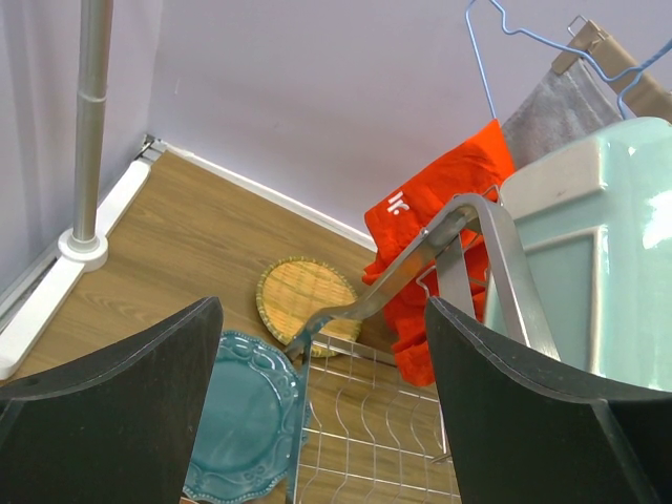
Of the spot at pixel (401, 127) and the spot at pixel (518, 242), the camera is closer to the spot at pixel (518, 242).
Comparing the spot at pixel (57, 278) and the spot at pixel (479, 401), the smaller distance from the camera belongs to the spot at pixel (479, 401).
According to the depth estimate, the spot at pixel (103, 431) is 3.1 inches from the camera.
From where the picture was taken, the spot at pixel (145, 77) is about 25.7 inches away.
